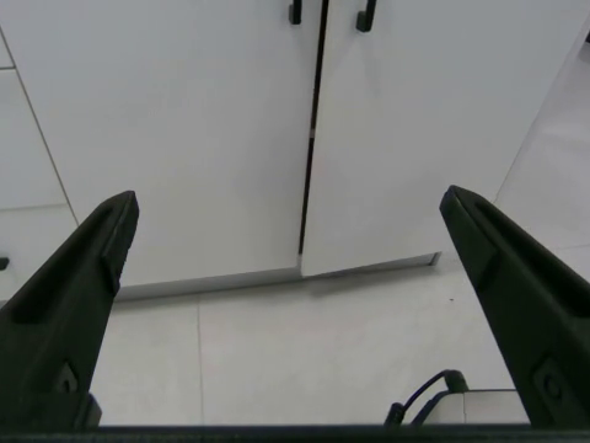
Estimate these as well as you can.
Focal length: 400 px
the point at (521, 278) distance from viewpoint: 9.7 cm.
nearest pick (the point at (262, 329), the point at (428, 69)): The point at (428, 69).
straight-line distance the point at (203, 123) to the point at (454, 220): 50.2 cm.
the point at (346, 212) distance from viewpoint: 72.5 cm.
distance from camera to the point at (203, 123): 57.6 cm.
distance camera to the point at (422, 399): 74.5 cm.
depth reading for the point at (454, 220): 13.0 cm.
